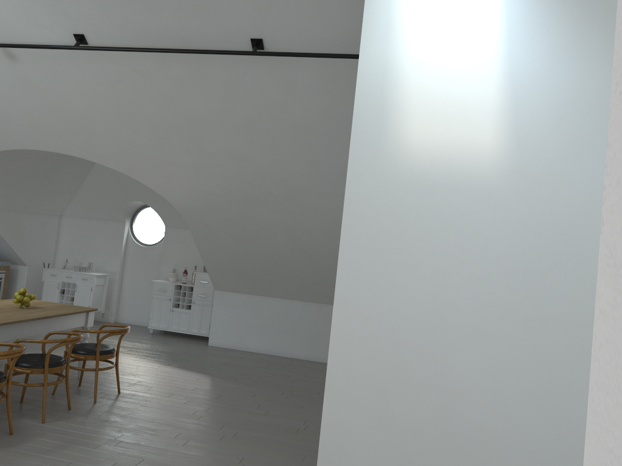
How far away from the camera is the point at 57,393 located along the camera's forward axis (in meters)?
5.51

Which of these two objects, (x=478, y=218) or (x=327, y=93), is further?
(x=327, y=93)

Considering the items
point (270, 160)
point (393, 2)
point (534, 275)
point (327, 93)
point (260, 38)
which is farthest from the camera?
point (270, 160)

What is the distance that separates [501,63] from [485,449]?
2300 mm

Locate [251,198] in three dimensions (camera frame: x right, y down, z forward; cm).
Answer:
(-76, -23, 688)

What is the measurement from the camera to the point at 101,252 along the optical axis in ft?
33.2

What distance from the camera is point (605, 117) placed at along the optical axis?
3142mm

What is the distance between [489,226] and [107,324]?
4.36 m

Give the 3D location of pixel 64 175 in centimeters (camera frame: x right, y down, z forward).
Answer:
(-414, -70, 902)

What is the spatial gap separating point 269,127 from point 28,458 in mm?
3740

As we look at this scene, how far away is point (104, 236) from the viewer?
10146 millimetres

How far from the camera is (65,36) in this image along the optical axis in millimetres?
5520

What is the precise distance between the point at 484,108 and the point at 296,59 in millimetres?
2386

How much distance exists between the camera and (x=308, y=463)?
440cm

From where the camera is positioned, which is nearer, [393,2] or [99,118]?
[393,2]

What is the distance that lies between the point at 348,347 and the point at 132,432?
2.47 metres

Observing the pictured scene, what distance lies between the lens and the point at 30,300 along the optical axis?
568 cm

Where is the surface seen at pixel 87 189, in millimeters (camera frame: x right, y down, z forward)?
(-4005, -489, 9660)

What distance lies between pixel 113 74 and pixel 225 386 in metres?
3.79

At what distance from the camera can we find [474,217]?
3241mm

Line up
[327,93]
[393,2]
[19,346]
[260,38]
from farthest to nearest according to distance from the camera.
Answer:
[327,93]
[260,38]
[19,346]
[393,2]

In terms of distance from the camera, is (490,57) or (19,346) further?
(19,346)

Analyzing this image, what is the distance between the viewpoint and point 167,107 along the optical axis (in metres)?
5.98
